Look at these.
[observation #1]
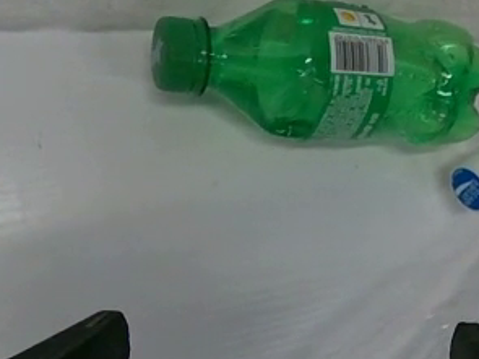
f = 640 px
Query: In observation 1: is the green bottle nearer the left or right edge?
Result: right
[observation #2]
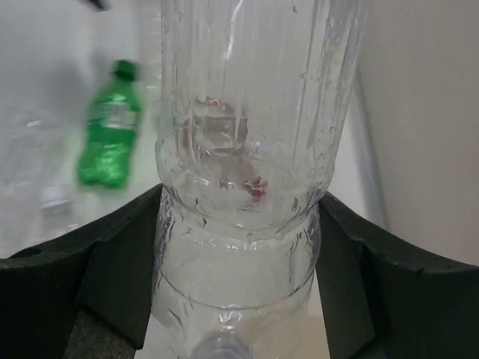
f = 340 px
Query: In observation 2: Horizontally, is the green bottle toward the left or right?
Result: left
